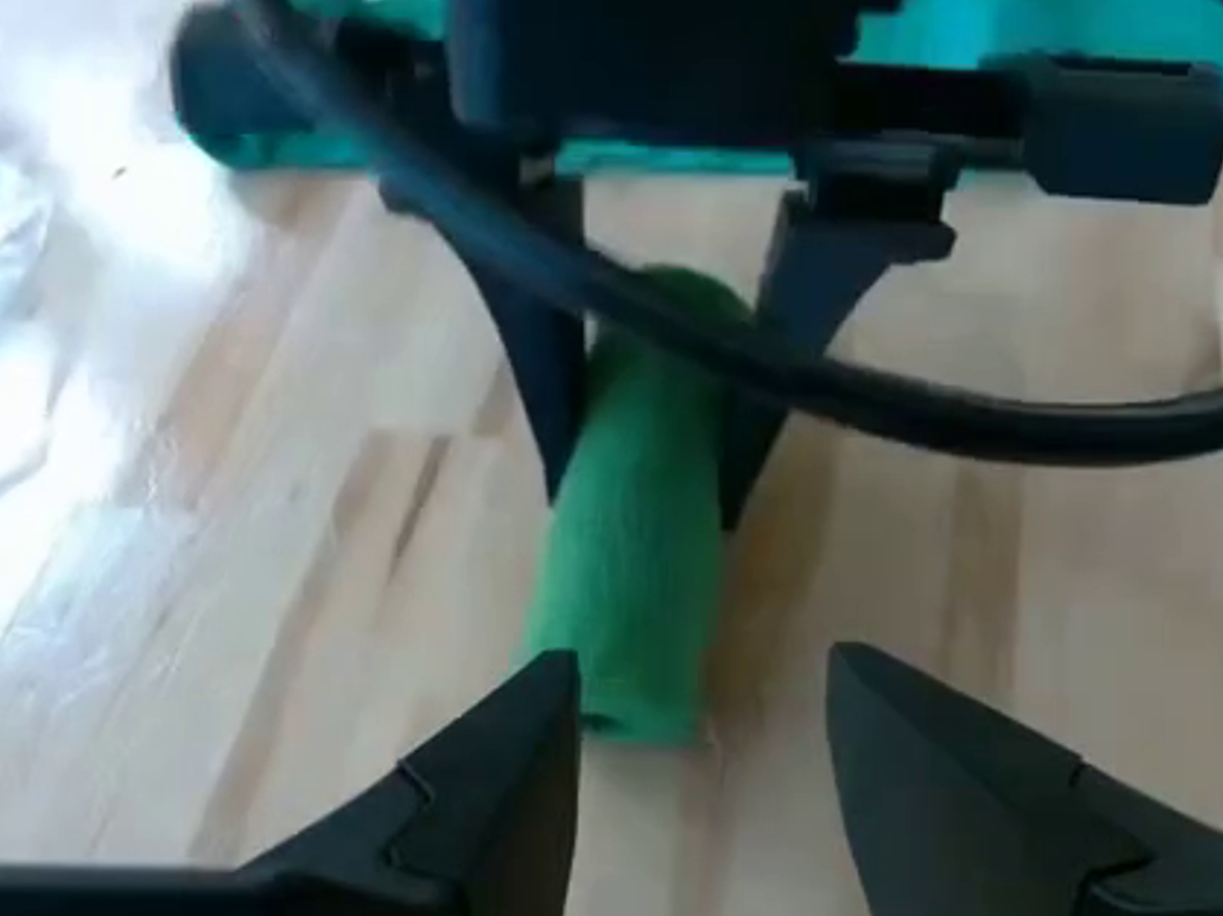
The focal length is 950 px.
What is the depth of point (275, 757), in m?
0.232
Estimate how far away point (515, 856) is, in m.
0.069
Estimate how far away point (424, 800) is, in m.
0.068
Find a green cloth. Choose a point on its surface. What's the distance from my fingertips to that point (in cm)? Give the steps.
Where the fingertips would meet: at (694, 692), depth ≈ 11.0 cm
Green cloth: at (623, 608), depth ≈ 18.9 cm
Ahead = object depth − fingertip depth = 18.9 − 11.0 = 7.9 cm
Right of the fingertips ≈ -0.7 cm
Down from the fingertips ≈ -0.3 cm
Distance = √(ahead² + right² + down²) = √(7.9² + (-0.7)² + (-0.3)²) = 7.9 cm
